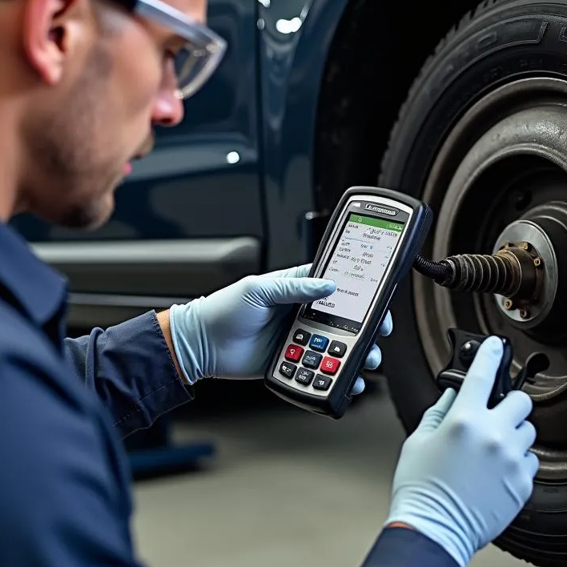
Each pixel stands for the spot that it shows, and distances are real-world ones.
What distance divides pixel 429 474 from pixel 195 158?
70 centimetres

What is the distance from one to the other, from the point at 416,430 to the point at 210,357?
1.17 ft

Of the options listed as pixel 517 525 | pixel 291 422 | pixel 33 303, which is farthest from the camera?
pixel 291 422

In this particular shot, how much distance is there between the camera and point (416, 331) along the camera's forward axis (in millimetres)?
1064

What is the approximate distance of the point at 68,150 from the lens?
58 centimetres

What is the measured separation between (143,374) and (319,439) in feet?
4.72

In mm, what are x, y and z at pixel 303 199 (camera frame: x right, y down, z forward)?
(24, -97, 1148)

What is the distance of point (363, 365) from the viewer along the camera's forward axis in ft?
2.98

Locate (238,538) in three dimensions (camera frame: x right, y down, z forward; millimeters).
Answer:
(-79, 447, 1752)

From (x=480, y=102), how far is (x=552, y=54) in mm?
104

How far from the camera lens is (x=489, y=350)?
76 cm

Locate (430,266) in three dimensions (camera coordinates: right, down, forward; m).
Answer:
(0.13, -0.02, 0.91)

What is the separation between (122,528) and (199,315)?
0.57 metres

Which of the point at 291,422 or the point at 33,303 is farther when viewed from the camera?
the point at 291,422

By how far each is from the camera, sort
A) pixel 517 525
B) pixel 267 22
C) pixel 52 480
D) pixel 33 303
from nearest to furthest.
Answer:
1. pixel 52 480
2. pixel 33 303
3. pixel 517 525
4. pixel 267 22

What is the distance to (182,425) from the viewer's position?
259cm

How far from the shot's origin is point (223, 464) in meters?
2.22

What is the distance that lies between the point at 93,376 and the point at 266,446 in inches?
55.6

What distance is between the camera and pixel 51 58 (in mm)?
540

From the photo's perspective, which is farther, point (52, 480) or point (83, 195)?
point (83, 195)

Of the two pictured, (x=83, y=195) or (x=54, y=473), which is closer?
(x=54, y=473)

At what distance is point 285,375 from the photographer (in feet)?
3.09

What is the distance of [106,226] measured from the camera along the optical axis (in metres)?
1.43
